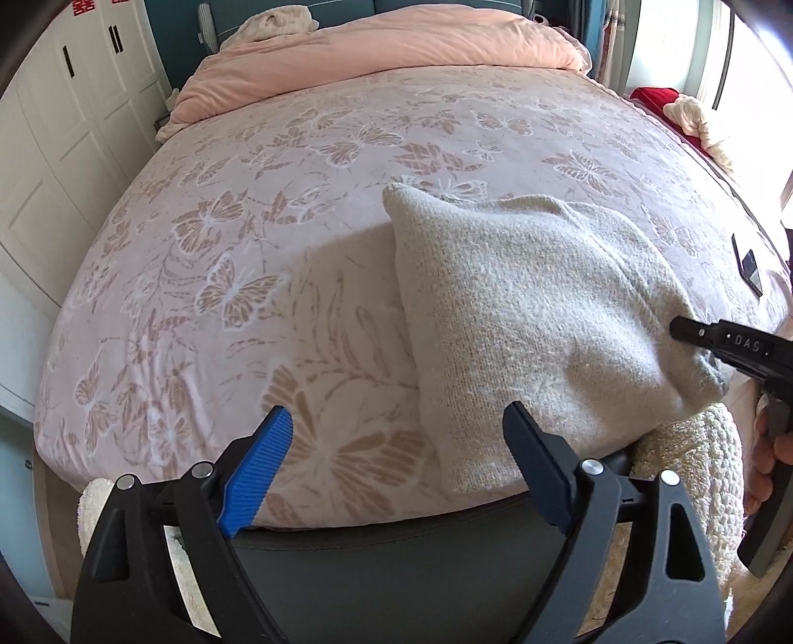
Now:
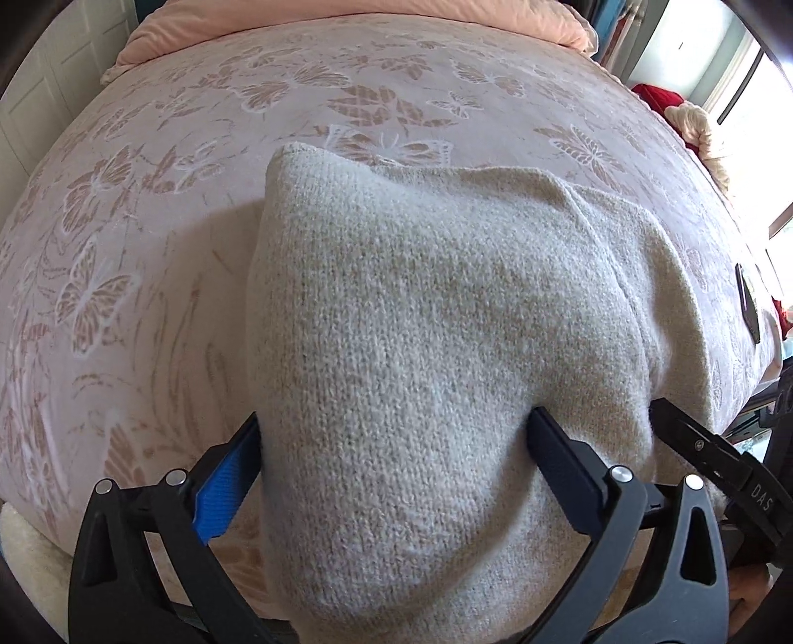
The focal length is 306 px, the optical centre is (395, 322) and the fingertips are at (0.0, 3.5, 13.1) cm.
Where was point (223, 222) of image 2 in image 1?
[347, 240]
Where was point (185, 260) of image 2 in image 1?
[324, 263]
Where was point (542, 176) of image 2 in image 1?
[547, 199]
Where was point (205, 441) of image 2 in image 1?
[361, 361]
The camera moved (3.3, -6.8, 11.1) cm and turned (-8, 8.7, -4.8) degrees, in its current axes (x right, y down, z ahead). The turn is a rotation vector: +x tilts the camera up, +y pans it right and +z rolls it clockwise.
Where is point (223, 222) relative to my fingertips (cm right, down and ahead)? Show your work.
Same point in image 1: (347, 240)
Lens distortion: too large to triangulate
Estimated depth ≈ 18.2 cm
Right of the camera ≈ -12.1 cm
Down from the camera ≈ -7.1 cm
From the fingertips = (right, down, depth) - fingertips = (-12.1, -7.1, 18.2) - (0.0, 3.5, 13.1) = (-12.1, -10.6, 5.1) cm
If I closed now, would that point be between the fingertips? no
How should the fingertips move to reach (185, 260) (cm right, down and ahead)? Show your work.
Same point in image 1: (324, 263)
Lens distortion: too large to triangulate
Estimated depth ≈ 16.7 cm
Right of the camera ≈ -14.1 cm
Down from the camera ≈ -4.2 cm
From the fingertips = (right, down, depth) - fingertips = (-14.1, -4.2, 16.7) - (0.0, 3.5, 13.1) = (-14.1, -7.7, 3.6) cm
If I closed now, would that point be between the fingertips? no
